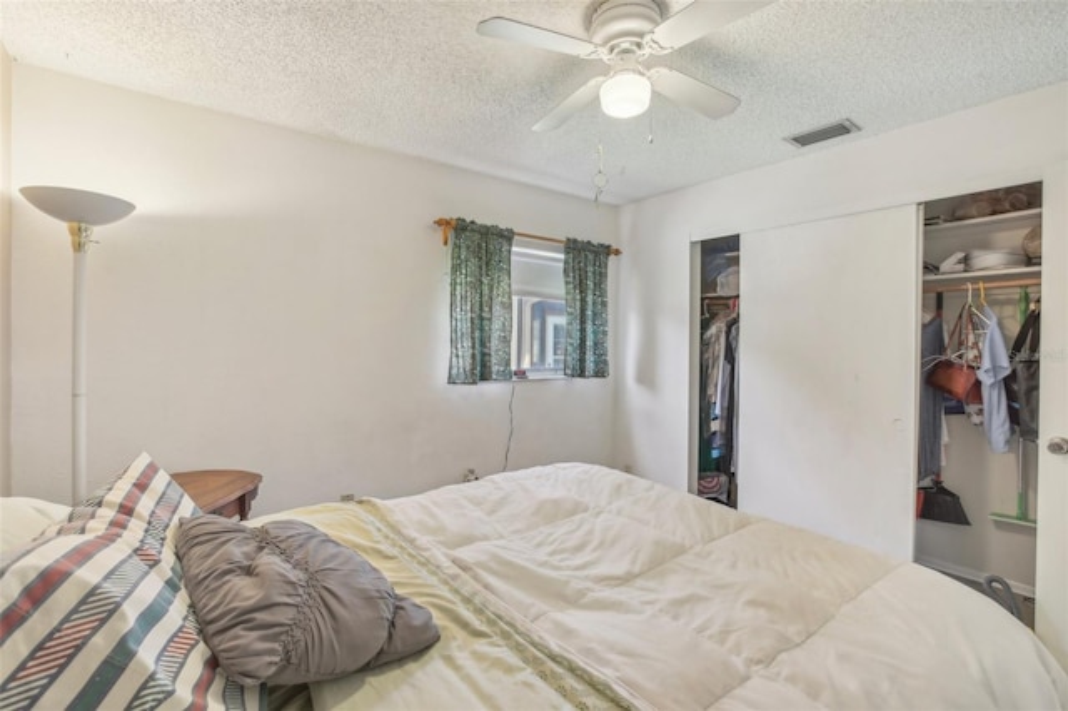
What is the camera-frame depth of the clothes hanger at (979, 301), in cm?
247.9
